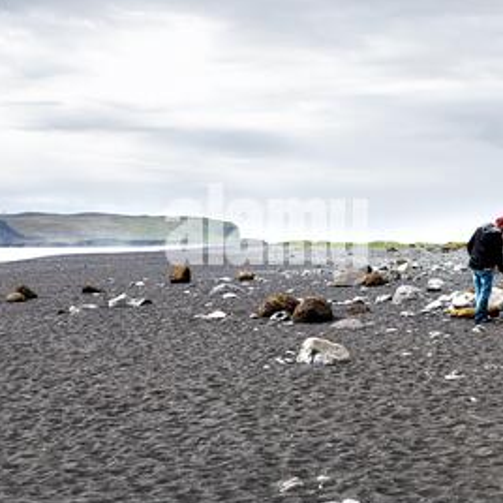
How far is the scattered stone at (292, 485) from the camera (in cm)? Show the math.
Edge pixels: (277, 489), (303, 480)
True size ≈ 26.3 cm
Size in pixels = √((303 - 277)² + (489 - 480)²) = 28 px
Focal length ≈ 800 px
Depth = focal length × true size / size in pixels = 800 × 26.3 / 28 = 751.4 cm
